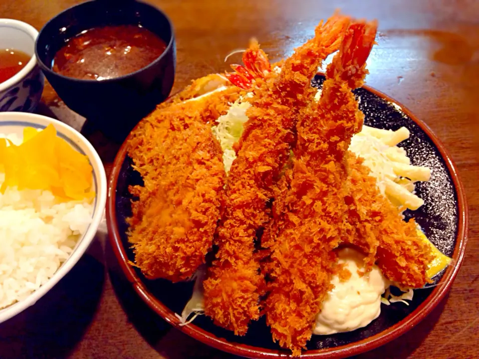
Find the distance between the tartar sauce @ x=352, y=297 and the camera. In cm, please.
About 31.3 cm.
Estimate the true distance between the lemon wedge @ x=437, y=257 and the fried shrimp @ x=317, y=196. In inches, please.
About 3.9 in.
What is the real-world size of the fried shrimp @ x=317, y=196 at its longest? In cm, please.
About 20.6 cm.
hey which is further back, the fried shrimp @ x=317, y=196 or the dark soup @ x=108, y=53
The dark soup.
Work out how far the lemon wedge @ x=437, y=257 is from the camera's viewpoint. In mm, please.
About 329 mm.
